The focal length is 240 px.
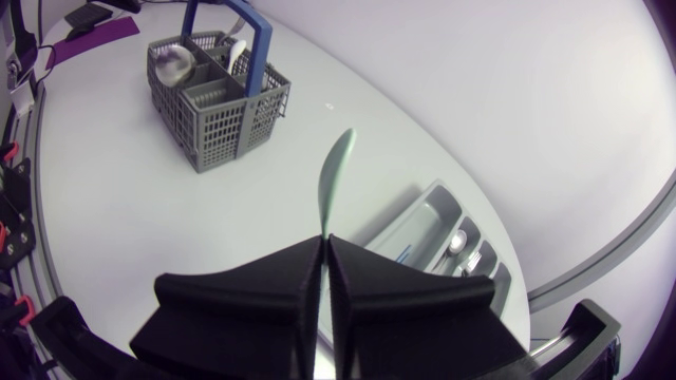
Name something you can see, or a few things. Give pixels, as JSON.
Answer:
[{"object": "green spoon", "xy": [333, 181]}]

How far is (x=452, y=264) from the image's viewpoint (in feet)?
1.265

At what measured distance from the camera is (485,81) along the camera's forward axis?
0.523 meters

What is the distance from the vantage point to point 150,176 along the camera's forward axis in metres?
0.271

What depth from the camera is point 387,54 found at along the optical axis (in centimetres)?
66.9

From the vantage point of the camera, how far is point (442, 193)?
1.435 ft

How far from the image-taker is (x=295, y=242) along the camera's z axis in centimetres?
31.1

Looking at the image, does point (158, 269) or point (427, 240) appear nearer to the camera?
point (158, 269)

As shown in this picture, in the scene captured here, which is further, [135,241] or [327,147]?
[327,147]

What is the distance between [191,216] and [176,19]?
2.533 feet

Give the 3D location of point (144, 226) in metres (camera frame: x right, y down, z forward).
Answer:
(-0.230, 0.061, 0.231)

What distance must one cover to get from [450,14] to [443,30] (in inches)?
2.23

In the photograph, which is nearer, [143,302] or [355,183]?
[143,302]

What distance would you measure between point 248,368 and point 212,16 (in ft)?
3.305

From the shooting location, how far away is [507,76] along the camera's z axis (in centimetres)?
47.2

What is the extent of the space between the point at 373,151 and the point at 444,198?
0.179m

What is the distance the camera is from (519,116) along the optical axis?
1.629 feet

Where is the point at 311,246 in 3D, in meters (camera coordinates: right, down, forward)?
(-0.006, 0.025, 0.083)
